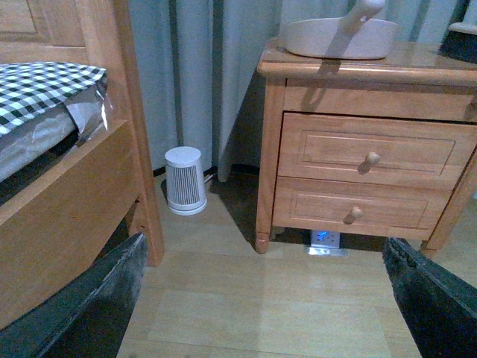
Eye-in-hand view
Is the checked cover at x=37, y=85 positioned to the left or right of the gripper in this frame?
left

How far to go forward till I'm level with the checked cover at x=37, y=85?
314 mm

